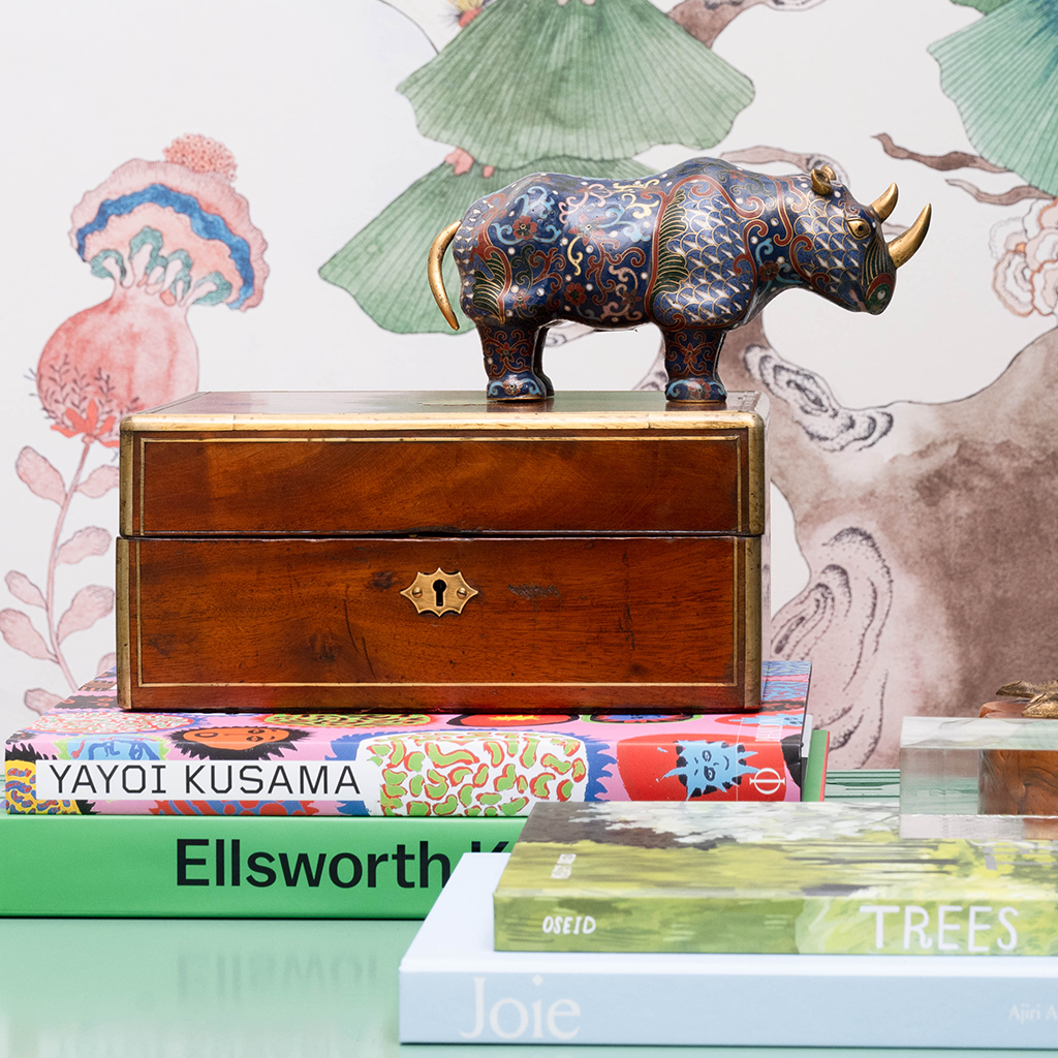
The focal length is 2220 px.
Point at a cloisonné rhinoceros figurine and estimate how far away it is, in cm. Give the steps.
Location: (658, 263)
Edge pixels: (434, 289), (925, 229)
Size in the image = sqrt((925 - 434)^2 + (289 - 229)^2) = 495 px
Physical size ≈ 19.2 cm
Depth = focal length * physical size / size in the image = 2220 * 19.2 / 495 = 86.1 cm
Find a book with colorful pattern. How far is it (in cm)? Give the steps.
Location: (400, 756)
Edge pixels: (6, 769), (806, 750)
Size in the image = sqrt((806 - 6)^2 + (769 - 750)^2) = 800 px
Physical size ≈ 28.3 cm
Depth = focal length * physical size / size in the image = 2220 * 28.3 / 800 = 78.5 cm
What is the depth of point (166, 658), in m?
0.84
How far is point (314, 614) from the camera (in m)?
0.84
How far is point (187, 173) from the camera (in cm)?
125.7
